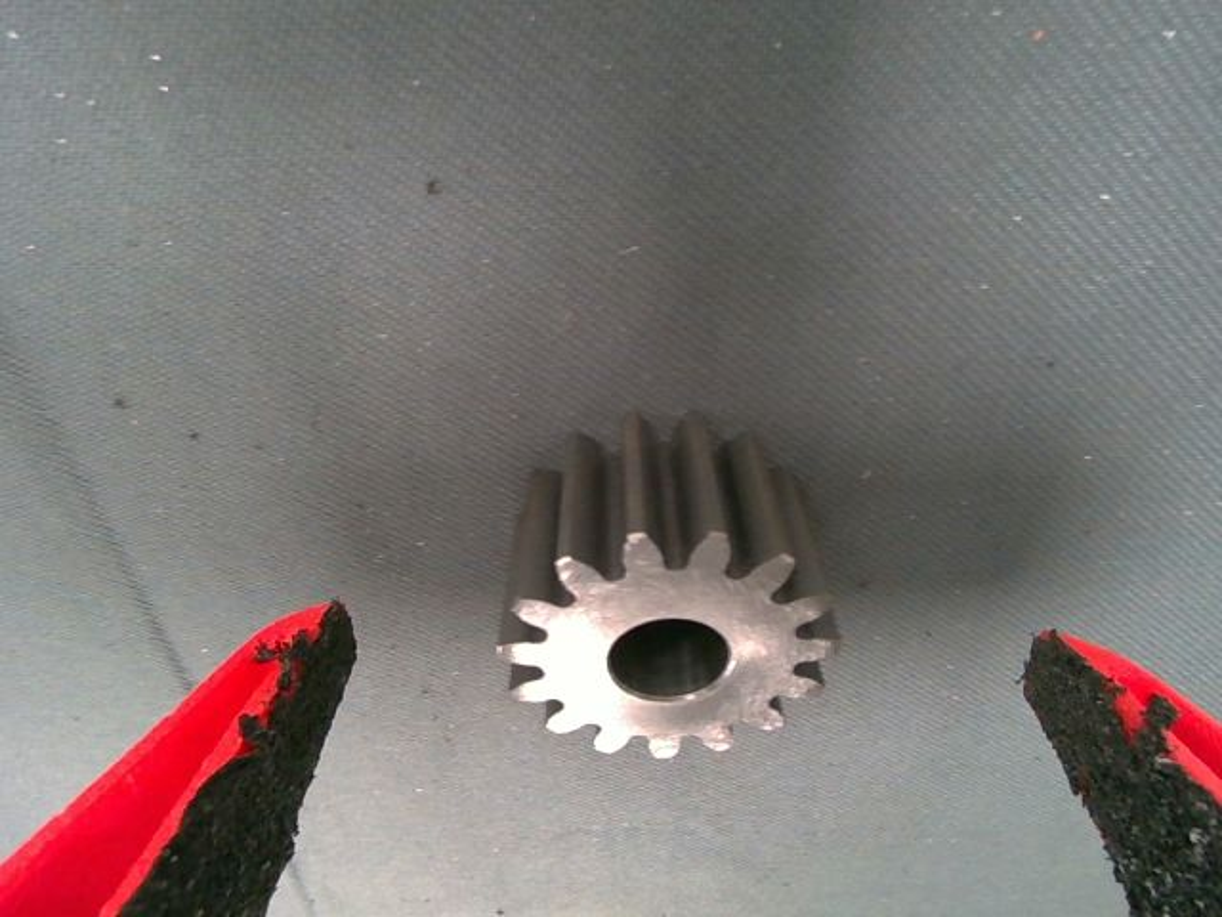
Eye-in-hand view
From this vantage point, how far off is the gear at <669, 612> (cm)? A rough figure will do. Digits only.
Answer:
8
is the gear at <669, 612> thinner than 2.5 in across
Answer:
Yes.
